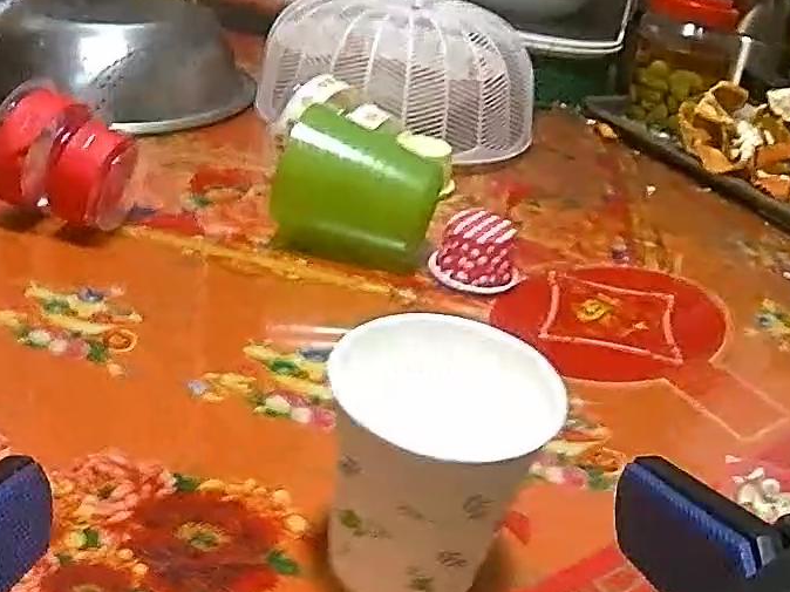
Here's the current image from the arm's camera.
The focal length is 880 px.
- width across the green cup at <354, 186>: 0.089 m
- camera-to-green cup at <354, 186> distance: 0.465 m
- the red jar distance to camera: 0.445 m
- the metal bowl at <108, 67> ↔ the white paper cup at <438, 462> distance: 0.474 m
- the metal bowl z-depth: 0.613 m
- larger camera distance the white paper cup at <438, 462> or the orange flowered table: the orange flowered table
